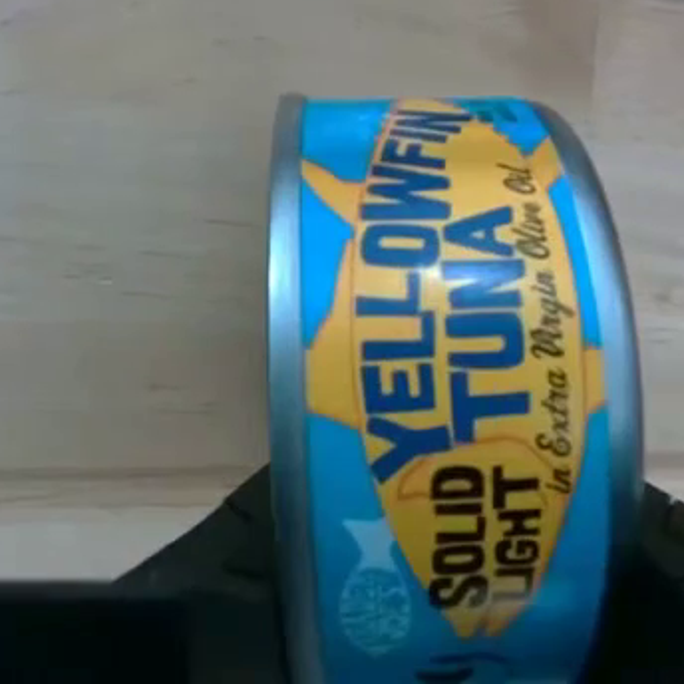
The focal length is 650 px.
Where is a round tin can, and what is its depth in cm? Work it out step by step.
Pixel: (456, 366)
Endpoints: (271, 389), (639, 389)
Apparent size = 639 − 271 = 368 px
True size ≈ 3.5 cm
Distance from the camera = focal length × true size / apparent size = 650 × 3.5 / 368 = 6.2 cm
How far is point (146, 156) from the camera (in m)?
0.13
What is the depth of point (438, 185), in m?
0.07
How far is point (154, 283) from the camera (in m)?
0.13
